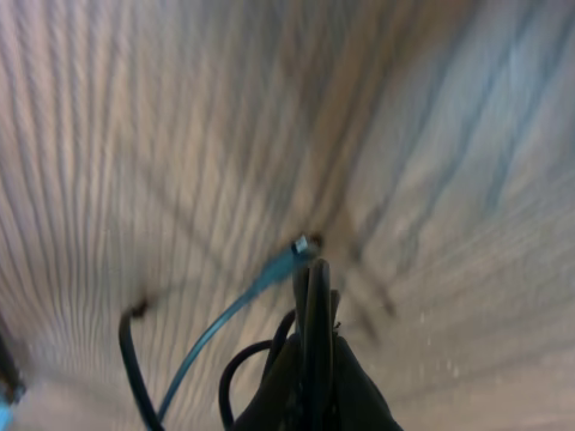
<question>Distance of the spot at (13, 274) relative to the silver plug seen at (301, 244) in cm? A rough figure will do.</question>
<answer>20</answer>
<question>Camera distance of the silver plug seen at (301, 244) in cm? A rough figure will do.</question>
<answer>16</answer>
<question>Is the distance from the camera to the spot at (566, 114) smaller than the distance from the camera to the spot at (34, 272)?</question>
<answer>Yes.</answer>
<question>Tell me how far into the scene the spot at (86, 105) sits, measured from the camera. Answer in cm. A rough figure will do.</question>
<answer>13</answer>
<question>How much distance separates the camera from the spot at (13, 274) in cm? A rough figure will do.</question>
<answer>25</answer>
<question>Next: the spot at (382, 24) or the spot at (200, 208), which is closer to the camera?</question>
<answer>spot at (382, 24)</answer>
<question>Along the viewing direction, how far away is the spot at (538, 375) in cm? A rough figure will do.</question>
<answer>19</answer>
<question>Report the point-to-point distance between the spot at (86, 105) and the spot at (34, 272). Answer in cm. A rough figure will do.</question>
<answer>16</answer>
